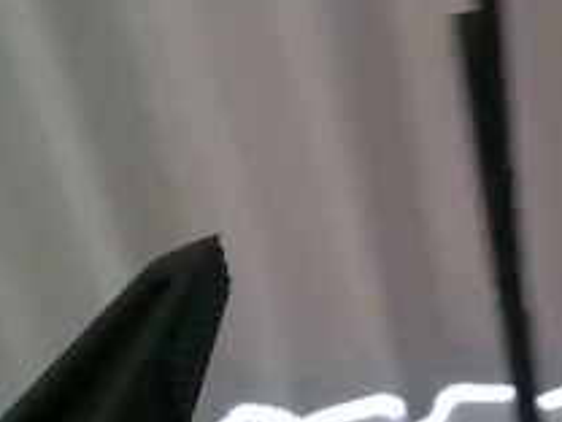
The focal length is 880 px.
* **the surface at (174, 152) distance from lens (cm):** 139
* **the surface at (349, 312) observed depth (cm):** 146
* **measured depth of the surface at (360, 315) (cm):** 146
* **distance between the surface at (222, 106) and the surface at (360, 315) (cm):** 40
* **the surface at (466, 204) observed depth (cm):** 134
